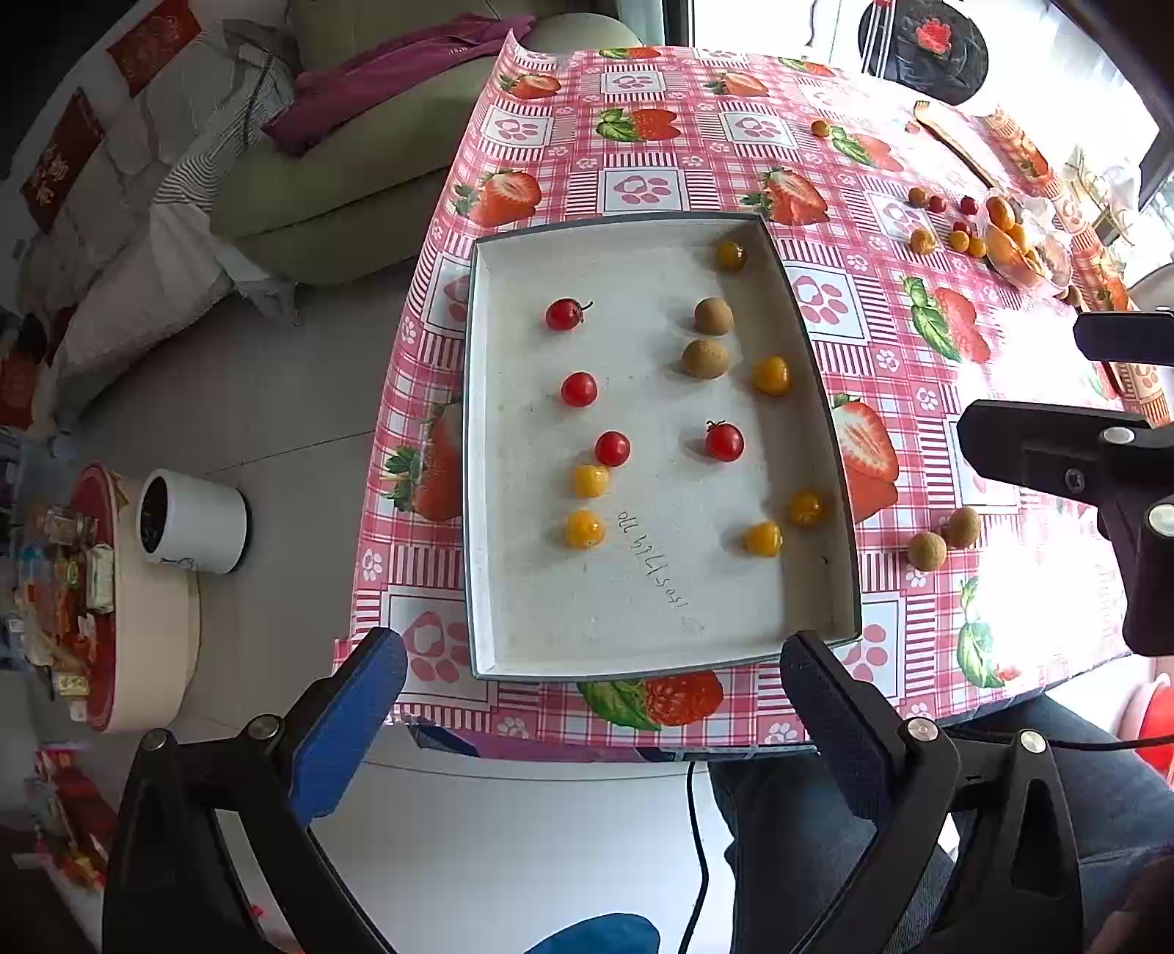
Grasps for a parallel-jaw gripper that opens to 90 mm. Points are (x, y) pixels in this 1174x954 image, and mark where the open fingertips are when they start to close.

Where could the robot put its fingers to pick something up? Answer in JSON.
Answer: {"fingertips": [[574, 452], [633, 488]]}

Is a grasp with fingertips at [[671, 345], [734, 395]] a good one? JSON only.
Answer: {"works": true}

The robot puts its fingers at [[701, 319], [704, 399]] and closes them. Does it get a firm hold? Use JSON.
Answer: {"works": false, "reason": "blocked"}

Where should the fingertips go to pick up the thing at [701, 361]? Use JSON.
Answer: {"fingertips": [[674, 371], [733, 368]]}

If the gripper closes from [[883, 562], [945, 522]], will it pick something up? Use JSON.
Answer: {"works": false, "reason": "blocked"}

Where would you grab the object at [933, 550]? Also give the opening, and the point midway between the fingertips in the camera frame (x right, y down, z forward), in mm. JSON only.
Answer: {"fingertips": [[915, 516], [926, 589]], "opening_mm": 46, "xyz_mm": [206, 32, 227]}

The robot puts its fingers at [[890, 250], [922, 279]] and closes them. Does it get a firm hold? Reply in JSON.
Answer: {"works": false, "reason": "misses"}

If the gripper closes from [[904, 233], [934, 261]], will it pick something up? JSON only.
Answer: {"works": true}

